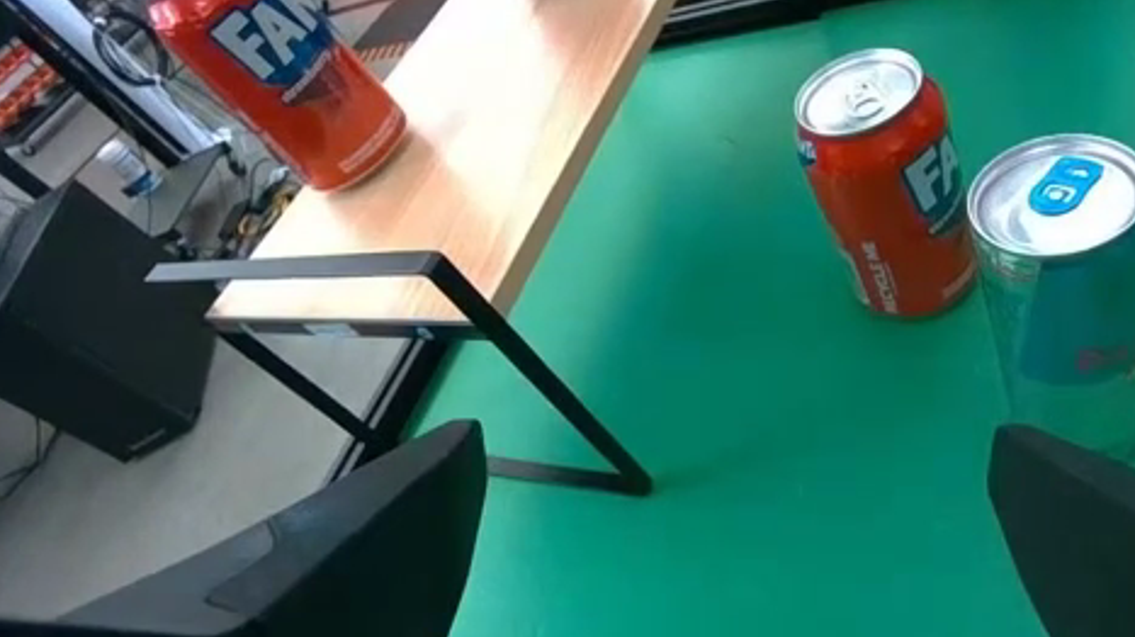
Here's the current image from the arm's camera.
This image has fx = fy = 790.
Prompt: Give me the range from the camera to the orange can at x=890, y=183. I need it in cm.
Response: approximately 33.0 centimeters

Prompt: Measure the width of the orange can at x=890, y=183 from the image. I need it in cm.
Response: approximately 6.1 centimeters

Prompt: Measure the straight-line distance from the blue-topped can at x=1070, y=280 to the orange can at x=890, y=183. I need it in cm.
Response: approximately 10.8 centimeters

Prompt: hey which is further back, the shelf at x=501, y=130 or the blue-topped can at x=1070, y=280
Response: the shelf

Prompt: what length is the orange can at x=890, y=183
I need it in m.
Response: approximately 0.129 meters

